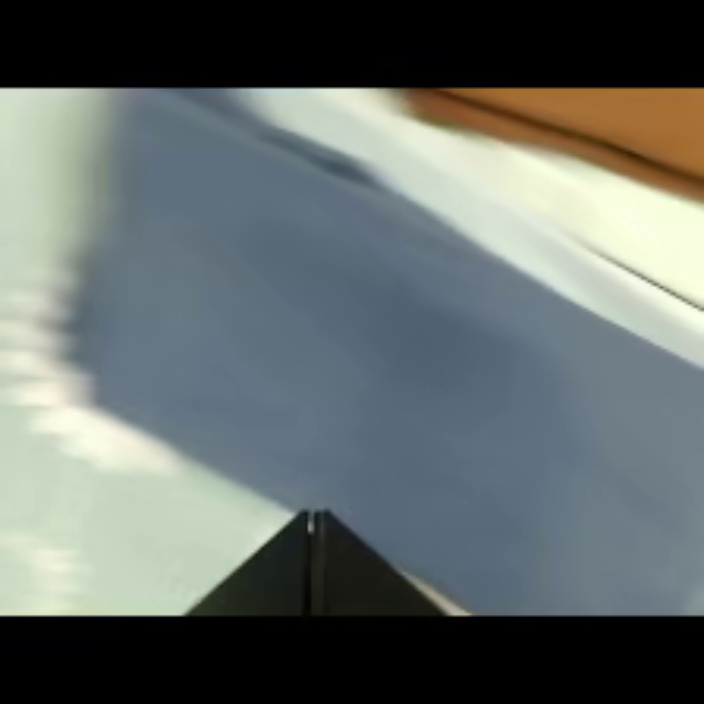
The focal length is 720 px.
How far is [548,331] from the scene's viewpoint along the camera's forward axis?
1.305ft

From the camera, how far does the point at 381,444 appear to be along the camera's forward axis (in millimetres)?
425

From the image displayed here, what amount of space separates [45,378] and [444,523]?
26.0 cm

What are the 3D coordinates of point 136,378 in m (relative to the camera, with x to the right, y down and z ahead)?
(-0.103, -0.008, 0.438)

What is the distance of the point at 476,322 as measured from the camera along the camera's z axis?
0.401 meters

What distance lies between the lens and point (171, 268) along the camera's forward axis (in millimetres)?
418

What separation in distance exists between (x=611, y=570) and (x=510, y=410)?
4.52 inches

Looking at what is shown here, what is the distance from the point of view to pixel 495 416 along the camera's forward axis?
16.19 inches

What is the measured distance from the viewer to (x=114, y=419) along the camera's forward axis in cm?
44.8

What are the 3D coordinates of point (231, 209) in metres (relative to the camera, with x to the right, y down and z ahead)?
(-0.042, -0.103, 0.406)

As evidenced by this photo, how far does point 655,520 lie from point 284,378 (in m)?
0.229

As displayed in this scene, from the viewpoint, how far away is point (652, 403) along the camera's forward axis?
0.402 metres

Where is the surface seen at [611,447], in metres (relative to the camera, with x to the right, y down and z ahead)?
(0.173, 0.032, 0.408)

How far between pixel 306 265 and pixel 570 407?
0.169 meters

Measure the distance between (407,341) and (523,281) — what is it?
0.071m

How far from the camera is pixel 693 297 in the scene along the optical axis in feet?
1.278

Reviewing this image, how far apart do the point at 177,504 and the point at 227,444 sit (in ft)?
0.183

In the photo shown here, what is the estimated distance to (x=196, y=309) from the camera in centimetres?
42.2
